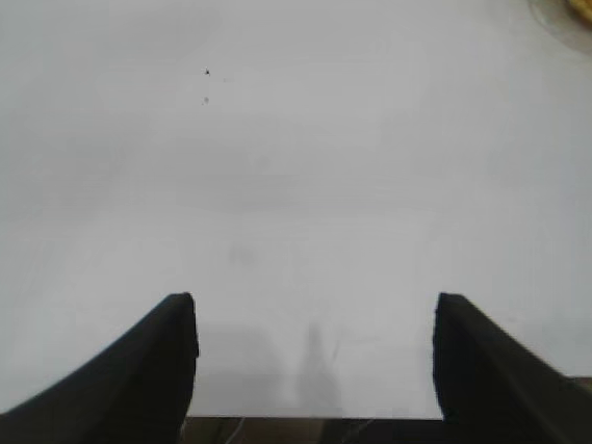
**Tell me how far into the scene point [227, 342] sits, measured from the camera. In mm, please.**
265 millimeters.

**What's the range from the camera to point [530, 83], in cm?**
30.9 centimeters.

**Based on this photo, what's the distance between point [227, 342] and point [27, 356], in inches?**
3.7 inches.

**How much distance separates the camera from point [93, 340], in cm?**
26.6 centimeters.

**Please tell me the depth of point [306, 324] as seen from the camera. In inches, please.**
10.5 inches.

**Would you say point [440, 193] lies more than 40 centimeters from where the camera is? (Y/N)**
N.

